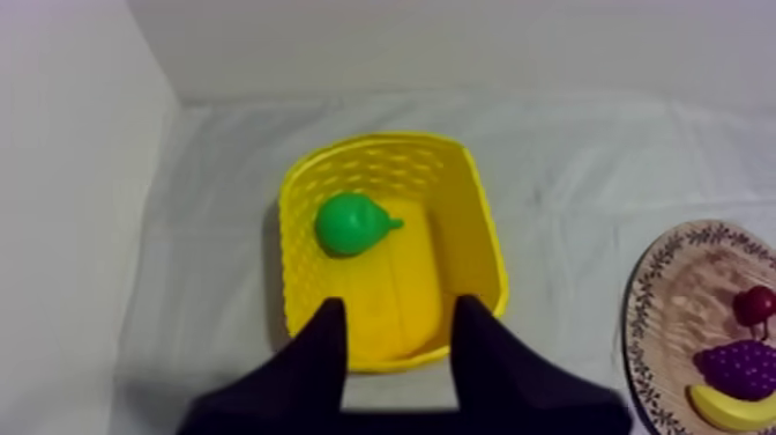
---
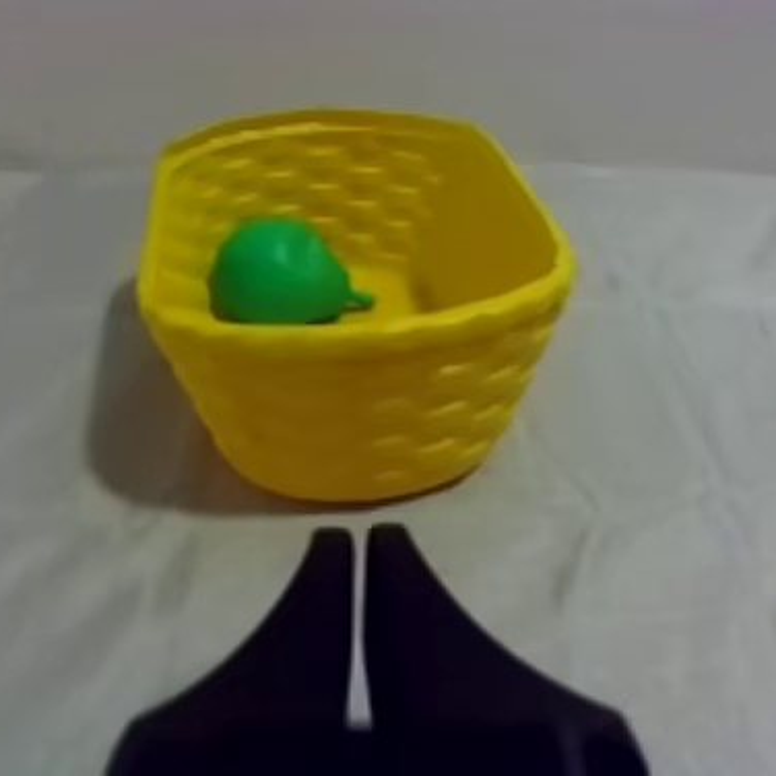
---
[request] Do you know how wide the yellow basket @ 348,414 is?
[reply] It measures about 6.9 inches.
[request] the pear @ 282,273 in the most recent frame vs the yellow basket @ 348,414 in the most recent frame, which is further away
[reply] The pear lies farther out.
